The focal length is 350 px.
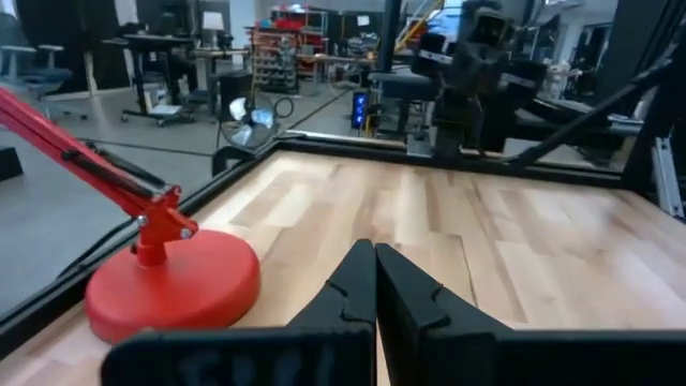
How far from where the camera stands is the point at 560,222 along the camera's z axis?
52.3 centimetres

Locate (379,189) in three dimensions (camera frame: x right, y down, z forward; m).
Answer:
(0.058, -0.012, 0.597)

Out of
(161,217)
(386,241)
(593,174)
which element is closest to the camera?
(161,217)

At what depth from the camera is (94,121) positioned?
377.5 cm

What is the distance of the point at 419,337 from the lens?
0.062 meters

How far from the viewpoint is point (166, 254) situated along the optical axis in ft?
1.090

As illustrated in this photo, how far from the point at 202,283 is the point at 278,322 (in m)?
0.074

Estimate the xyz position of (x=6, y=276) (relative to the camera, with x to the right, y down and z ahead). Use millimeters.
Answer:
(-1515, 357, 1537)

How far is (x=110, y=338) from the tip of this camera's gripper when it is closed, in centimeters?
26.2

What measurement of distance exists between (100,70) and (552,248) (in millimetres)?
4893

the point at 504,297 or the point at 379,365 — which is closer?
the point at 379,365

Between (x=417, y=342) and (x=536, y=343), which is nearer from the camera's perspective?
(x=536, y=343)

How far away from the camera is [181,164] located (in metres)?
2.834

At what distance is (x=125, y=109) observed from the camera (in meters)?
3.921

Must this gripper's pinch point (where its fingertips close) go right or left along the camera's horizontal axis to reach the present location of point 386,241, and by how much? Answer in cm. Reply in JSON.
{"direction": "right", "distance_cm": 4.1}

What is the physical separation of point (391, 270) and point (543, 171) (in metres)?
0.724

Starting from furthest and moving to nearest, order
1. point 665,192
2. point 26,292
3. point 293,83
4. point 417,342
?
point 293,83 > point 26,292 > point 665,192 > point 417,342

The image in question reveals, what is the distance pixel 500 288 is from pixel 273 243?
0.848ft

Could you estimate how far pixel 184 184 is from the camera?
2.497 metres

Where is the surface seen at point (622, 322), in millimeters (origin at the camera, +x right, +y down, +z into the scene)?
(266, 121, 331)

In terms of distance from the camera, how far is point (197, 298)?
28.3cm

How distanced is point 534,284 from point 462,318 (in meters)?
0.373

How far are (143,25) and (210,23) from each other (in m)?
0.818

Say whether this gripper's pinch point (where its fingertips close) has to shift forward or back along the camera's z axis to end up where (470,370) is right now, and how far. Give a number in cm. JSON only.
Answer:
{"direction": "back", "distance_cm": 6.5}

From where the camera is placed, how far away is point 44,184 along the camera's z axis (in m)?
2.387

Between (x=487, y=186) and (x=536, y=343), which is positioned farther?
(x=487, y=186)

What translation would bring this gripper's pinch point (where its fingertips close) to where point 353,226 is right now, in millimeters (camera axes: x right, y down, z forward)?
(-1, 22, 361)
